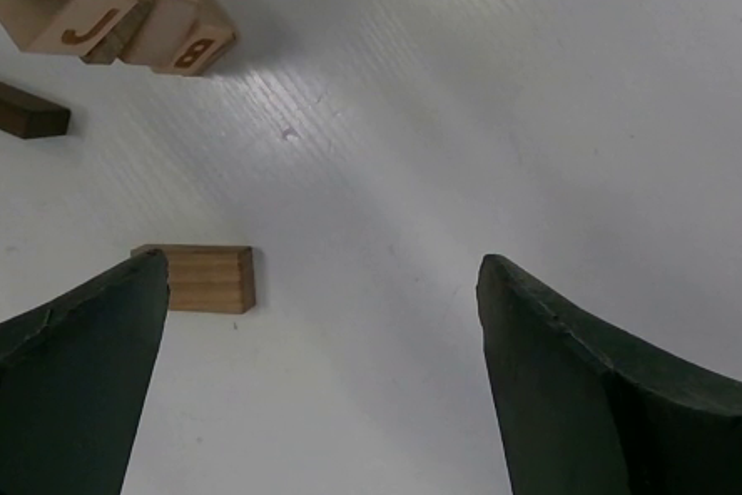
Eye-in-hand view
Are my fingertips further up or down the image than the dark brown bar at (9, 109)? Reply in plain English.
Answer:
In the image, the fingertips appear further down.
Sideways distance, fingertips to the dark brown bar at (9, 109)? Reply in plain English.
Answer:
The side offset from the fingertips to the dark brown bar at (9, 109) works out to 0.156 metres to the left.
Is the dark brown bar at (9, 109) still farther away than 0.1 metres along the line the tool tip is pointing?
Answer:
Yep
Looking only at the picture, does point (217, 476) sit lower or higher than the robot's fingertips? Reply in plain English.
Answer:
Point (217, 476) is lower in the picture.
